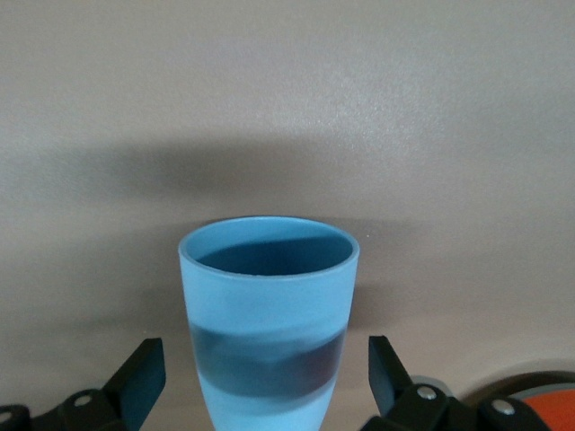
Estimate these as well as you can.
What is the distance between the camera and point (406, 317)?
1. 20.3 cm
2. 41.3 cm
1.
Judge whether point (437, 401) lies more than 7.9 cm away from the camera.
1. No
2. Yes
2.
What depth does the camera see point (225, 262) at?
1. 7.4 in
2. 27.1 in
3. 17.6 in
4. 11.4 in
1.
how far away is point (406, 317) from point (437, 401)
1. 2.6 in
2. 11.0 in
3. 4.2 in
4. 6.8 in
3.
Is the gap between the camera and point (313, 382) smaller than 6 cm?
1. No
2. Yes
1.
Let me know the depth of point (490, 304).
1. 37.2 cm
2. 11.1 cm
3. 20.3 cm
3.
